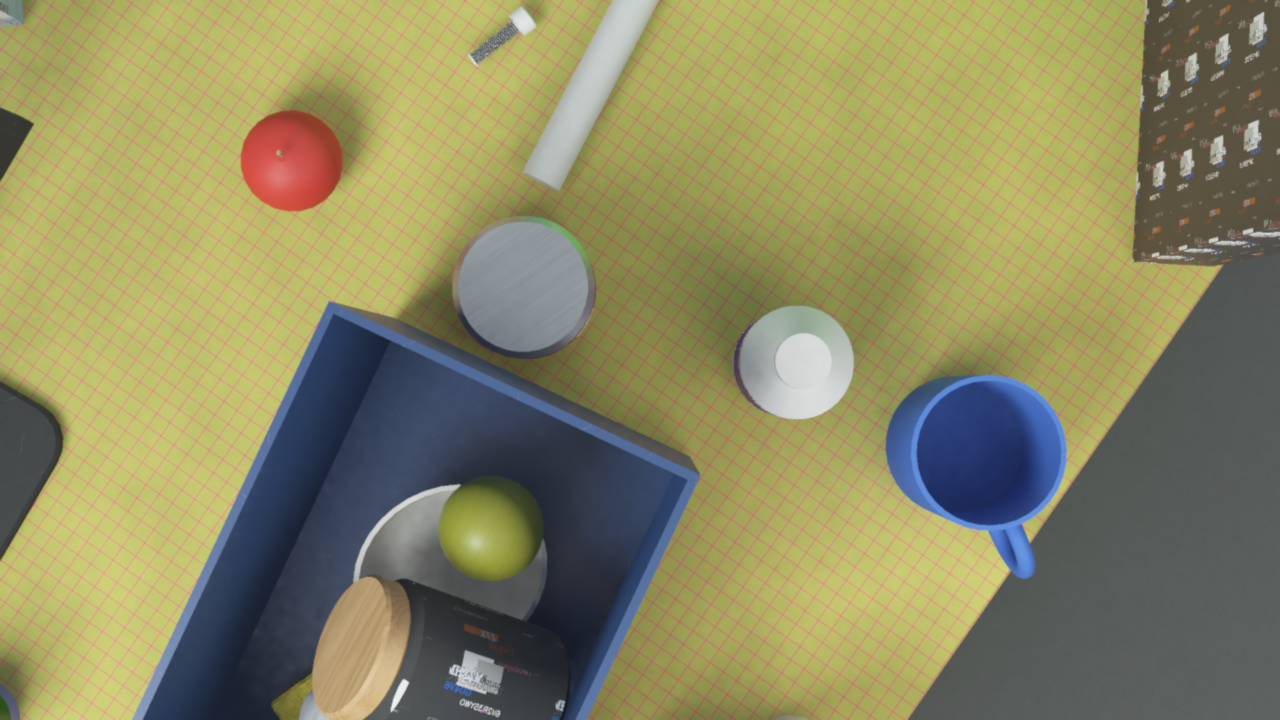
**What's the length of the vector from the jar at (434, 659) to the ball at (490, 528)?**
approx. 78 mm

**Looking at this photo, would you say the jar at (434, 659) is nearer to the camera than the bolt at (510, 30)? Reply YES or NO.**
YES

**I want to know how far the can at (524, 287) is from the camera.**
approx. 1046 mm

